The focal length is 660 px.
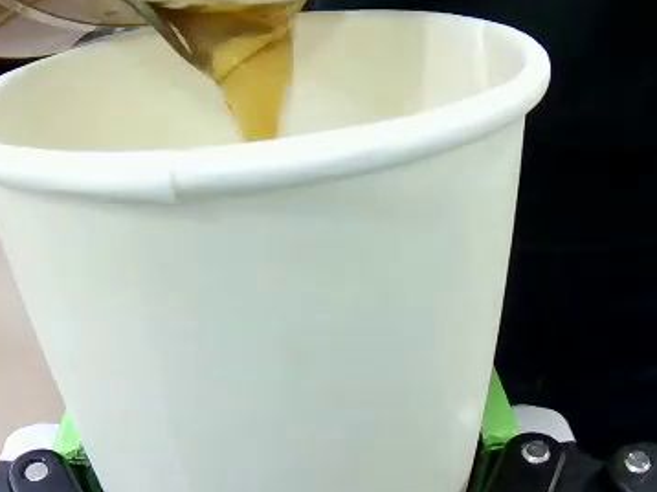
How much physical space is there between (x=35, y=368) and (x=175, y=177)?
1.114ft

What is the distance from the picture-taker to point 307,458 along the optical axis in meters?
0.077

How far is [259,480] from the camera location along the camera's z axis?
0.078 meters

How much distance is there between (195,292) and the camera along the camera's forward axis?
63 millimetres

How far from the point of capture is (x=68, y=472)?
0.094m

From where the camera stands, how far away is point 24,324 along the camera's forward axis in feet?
1.270

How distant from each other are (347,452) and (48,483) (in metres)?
0.047

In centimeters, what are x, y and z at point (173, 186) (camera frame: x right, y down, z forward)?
(-1.3, -0.5, 5.6)

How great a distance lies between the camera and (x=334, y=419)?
7.4 cm

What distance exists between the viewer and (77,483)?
0.315 feet

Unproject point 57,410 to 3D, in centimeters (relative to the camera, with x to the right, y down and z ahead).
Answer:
(-13.8, 8.8, 32.1)

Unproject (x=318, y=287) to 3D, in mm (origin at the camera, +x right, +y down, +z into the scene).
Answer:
(-1, 4, 64)

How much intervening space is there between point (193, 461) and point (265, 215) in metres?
0.035

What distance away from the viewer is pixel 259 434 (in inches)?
2.90

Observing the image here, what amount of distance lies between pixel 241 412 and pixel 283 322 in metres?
0.013

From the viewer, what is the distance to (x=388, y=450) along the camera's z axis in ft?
0.265
